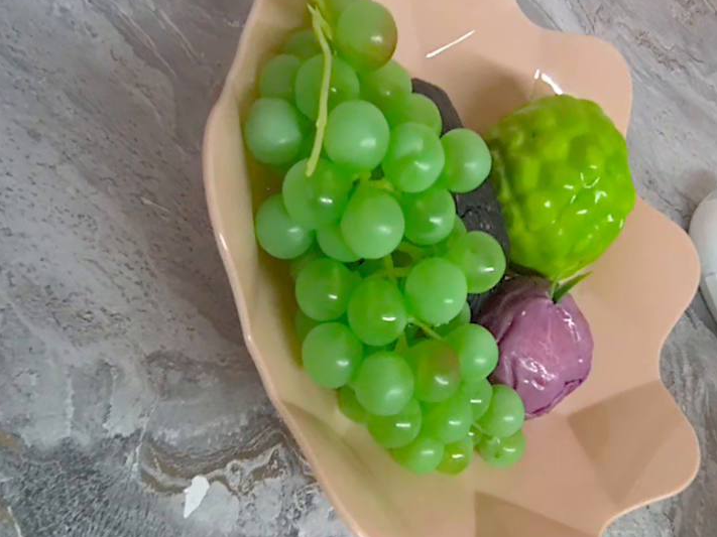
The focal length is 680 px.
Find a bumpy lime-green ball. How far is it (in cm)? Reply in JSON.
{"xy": [561, 164], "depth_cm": 25.0}
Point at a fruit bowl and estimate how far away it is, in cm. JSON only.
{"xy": [513, 525], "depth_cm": 25.1}
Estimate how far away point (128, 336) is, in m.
0.22
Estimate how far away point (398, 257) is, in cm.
21.0
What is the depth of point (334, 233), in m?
0.20
